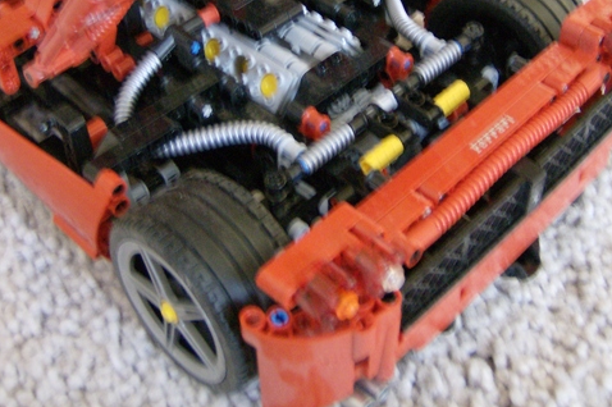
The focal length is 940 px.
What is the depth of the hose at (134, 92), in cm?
35.8
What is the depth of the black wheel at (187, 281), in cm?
31.6
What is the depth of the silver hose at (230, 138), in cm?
33.8
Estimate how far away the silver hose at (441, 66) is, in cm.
36.0
